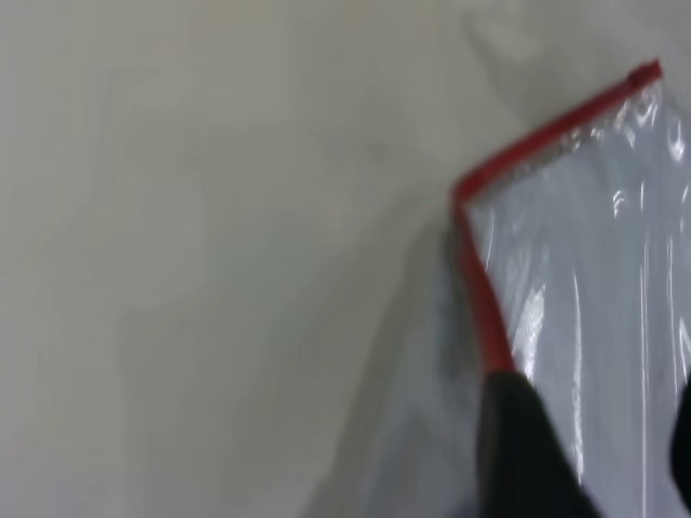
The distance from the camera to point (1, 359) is 0.235 meters.
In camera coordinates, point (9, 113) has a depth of 0.271 meters.
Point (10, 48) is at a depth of 0.282 meters.
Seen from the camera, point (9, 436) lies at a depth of 0.225 meters.
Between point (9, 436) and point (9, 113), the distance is 0.130 meters.
